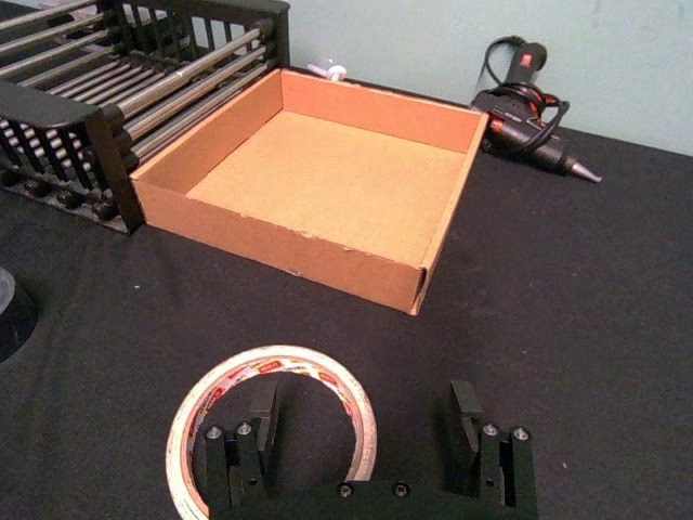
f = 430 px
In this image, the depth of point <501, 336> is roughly 242 mm.
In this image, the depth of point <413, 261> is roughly 281 mm.
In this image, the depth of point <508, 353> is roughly 234 mm.
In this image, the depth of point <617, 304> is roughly 262 mm.
